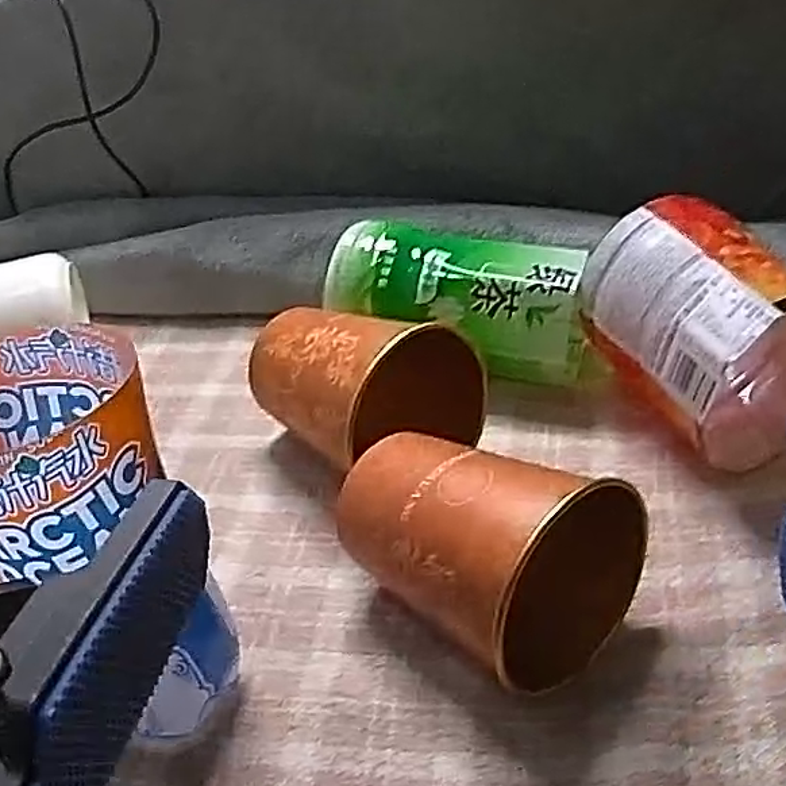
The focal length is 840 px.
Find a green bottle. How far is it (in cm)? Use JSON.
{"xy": [508, 295], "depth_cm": 36.3}
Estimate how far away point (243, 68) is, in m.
0.442
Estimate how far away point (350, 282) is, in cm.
37.7
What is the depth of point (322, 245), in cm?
44.0
